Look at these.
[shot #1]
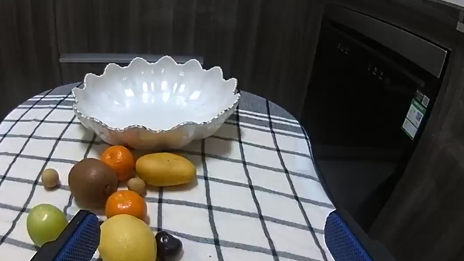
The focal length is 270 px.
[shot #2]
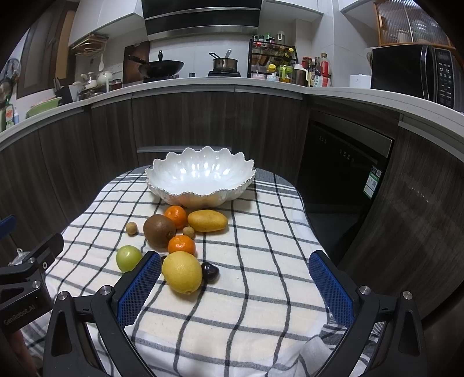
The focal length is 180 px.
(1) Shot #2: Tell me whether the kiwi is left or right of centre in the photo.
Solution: Left.
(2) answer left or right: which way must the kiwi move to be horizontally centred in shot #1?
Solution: Right.
